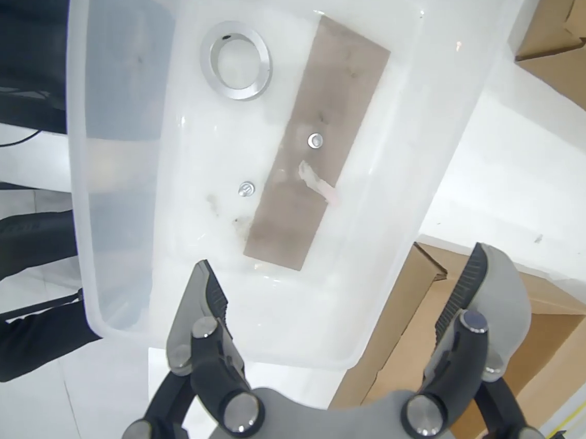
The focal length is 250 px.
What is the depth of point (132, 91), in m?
0.152
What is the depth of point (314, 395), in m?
0.379
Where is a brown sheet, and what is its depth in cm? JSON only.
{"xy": [343, 78], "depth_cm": 19.6}
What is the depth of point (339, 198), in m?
0.241
